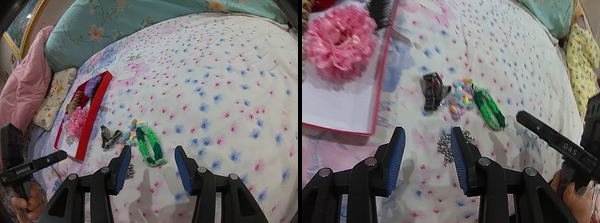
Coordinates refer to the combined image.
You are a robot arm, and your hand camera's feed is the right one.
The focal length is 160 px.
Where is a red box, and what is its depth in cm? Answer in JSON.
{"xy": [381, 66], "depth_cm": 17.2}
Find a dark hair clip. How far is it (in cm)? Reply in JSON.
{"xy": [433, 93], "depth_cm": 20.4}
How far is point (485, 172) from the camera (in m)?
0.069
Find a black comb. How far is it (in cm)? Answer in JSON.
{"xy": [384, 5], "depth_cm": 20.4}
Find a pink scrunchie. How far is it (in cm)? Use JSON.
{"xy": [341, 45], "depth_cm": 14.4}
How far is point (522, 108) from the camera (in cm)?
27.0
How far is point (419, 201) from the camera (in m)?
0.157
